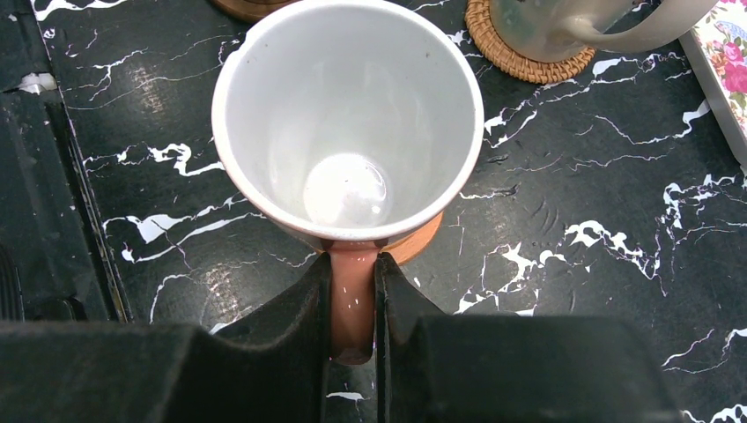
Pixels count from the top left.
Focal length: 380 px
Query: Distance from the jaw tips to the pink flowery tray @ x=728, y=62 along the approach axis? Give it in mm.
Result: 182 millimeters.
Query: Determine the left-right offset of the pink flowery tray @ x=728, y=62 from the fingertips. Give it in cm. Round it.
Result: 27 centimeters to the right.
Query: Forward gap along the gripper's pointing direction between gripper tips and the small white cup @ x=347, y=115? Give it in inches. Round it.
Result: 2 inches.
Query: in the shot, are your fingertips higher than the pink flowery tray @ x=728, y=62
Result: No.
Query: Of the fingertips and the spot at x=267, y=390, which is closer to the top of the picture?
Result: The fingertips.
